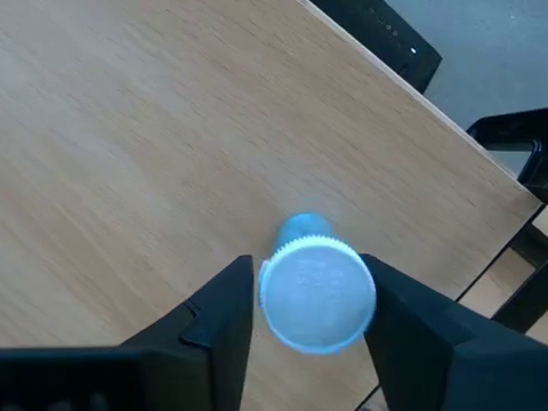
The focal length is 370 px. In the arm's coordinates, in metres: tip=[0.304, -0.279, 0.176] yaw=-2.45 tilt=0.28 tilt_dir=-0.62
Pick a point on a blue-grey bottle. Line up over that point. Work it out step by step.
Blue-grey bottle: at (315, 290)
Where the gripper would land: (310, 268)
Error right in the image ≈ 0.001 m
Error up in the image ≈ 0.002 m
Image right, in the arm's axes = (cos(yaw), sin(yaw)) = (cos(-2.45), sin(-2.45)) = (-0.770, -0.638)
Image up, in the arm's axes = (-sin(yaw), cos(yaw)) = (0.638, -0.770)
Move = error right × image right + error up × image up = 0.001 × (-0.770, -0.638) + 0.002 × (0.638, -0.770) = (0.001, -0.002) m
New position = tip + move = (0.304, -0.279) + (0.001, -0.002) = (0.305, -0.281) m
Distance to move = √(0.001² + (-0.002)²) = 0.002 m
Lined up to begin with (within 0.02 m)? 0.002 < 0.02, so yes
